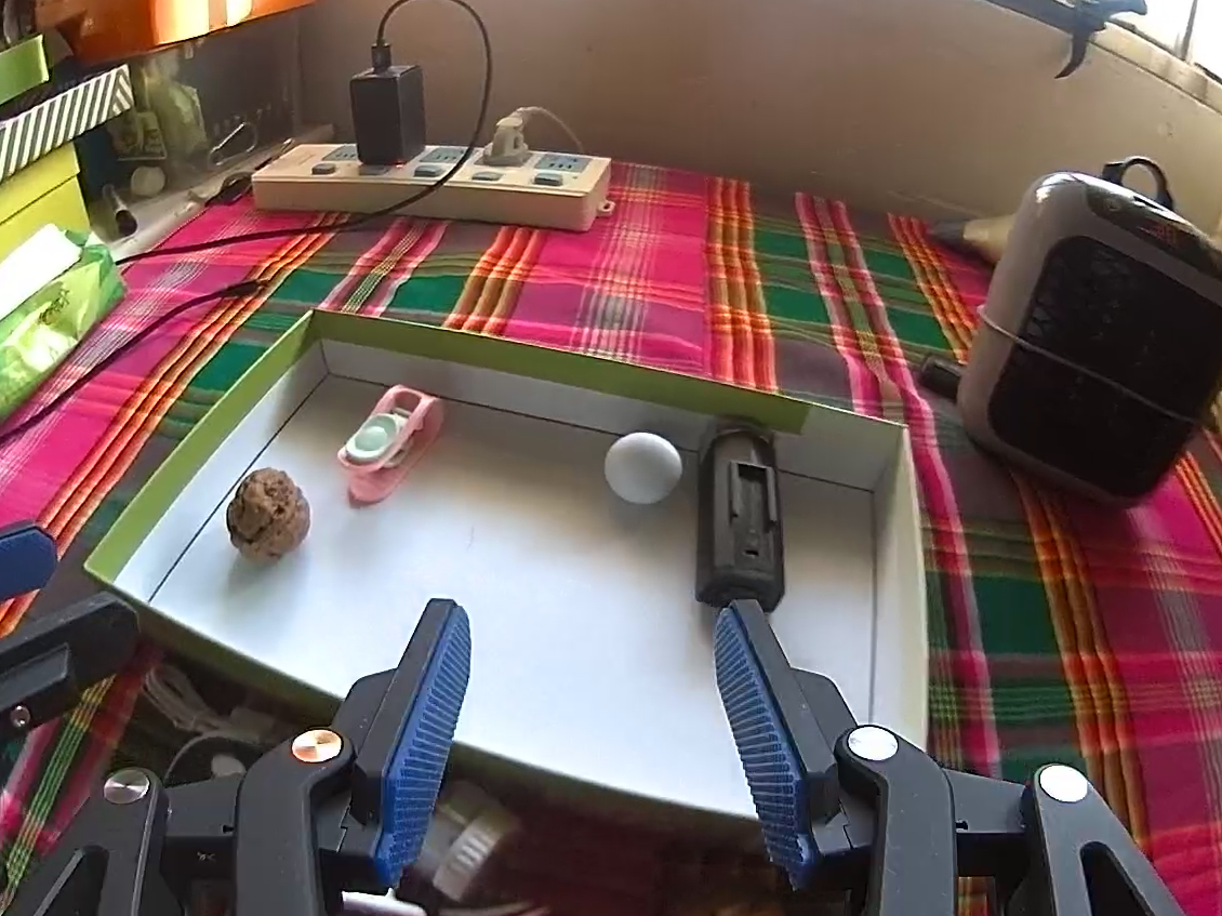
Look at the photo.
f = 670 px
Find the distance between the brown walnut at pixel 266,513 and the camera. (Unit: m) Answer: That's 0.19 m.
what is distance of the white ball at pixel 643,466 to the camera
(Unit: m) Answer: The camera is 0.22 m from the white ball at pixel 643,466.
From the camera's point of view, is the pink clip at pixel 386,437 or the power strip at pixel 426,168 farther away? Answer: The power strip is more distant.
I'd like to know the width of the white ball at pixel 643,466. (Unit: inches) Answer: Around 1 in, I'd say.
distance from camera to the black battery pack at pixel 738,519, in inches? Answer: I'd say 8 in.
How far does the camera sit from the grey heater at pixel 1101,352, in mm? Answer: I'd estimate 200 mm.
